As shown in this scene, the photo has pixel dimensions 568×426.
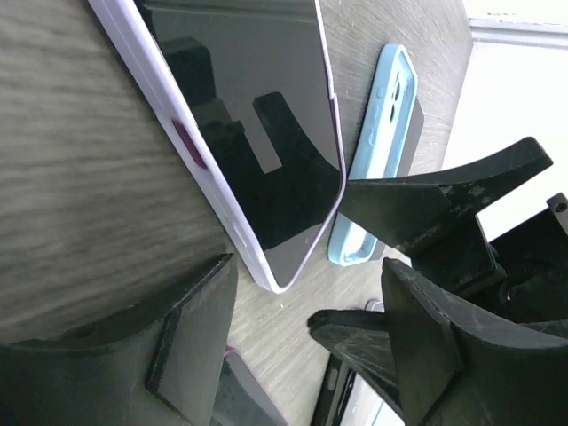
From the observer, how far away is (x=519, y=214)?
0.672 meters

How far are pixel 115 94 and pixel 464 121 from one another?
28.52 inches

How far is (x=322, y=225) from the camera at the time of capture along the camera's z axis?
194 mm

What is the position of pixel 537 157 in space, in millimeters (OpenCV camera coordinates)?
(132, -29, 189)

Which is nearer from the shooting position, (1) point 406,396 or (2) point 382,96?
(1) point 406,396

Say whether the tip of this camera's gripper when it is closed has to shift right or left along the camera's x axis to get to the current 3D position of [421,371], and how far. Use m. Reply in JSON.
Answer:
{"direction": "right", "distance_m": 0.026}

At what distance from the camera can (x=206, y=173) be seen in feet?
0.373

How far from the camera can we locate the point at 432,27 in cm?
34.6

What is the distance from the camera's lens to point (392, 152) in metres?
0.305

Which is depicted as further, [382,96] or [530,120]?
[530,120]

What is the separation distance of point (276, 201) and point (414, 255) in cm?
12.9

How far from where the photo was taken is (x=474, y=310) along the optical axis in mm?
86

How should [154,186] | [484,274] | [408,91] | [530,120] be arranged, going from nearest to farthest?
[154,186], [484,274], [408,91], [530,120]

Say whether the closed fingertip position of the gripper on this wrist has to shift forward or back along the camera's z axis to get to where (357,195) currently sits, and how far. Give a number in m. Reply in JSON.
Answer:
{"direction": "forward", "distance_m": 0.066}

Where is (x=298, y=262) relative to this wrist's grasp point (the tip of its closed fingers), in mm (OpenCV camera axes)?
(-1, 4, 31)

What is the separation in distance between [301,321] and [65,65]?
0.658 ft

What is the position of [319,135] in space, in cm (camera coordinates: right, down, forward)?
(1.5, -3.3, 16.4)

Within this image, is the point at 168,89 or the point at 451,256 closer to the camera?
the point at 168,89

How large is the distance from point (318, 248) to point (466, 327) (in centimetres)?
16.7

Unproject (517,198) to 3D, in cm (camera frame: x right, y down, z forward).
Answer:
(43.0, -2.7, 67.0)

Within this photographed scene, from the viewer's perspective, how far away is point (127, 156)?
100 mm

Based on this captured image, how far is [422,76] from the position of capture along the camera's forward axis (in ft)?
1.185

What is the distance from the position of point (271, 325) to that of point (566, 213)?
6.33 inches

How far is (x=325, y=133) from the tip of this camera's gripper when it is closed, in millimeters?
58

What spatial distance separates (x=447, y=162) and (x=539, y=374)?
0.738m

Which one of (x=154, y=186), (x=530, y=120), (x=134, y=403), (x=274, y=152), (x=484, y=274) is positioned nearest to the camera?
(x=134, y=403)

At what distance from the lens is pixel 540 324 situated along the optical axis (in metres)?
0.132
